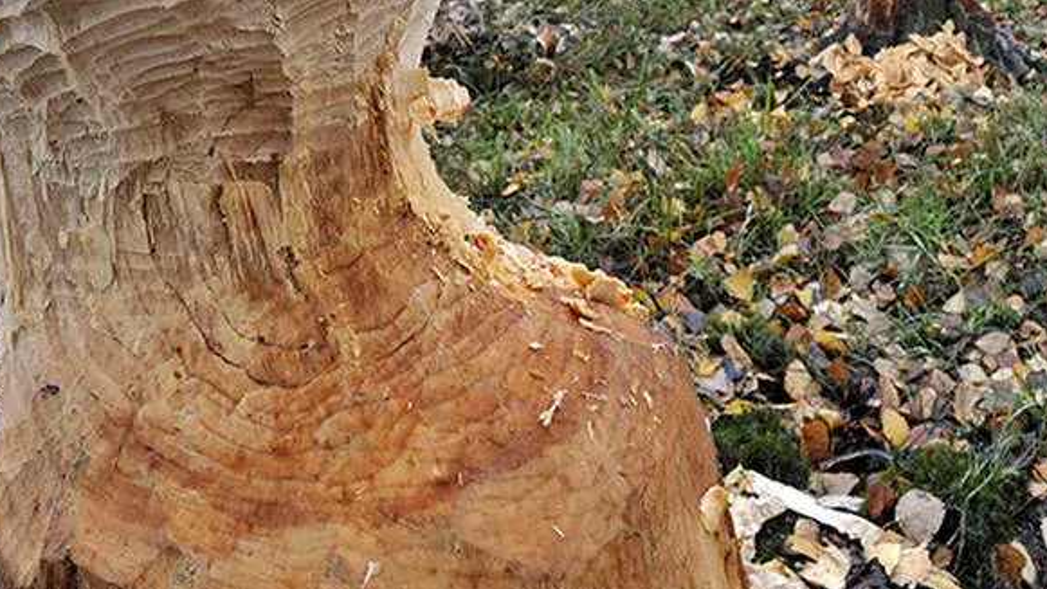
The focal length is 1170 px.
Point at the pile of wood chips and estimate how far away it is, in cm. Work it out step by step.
Location: (905, 71)
Endpoints: (813, 62), (986, 67)
Apparent size = √((986 − 813)² + (67 − 62)²) = 173 px
Actual size ≈ 43.1 cm
Distance from the camera = focal length × actual size / apparent size = 1170 × 43.1 / 173 = 291.5 cm
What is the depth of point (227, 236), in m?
1.110
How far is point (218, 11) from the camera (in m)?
1.039
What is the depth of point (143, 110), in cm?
107.9
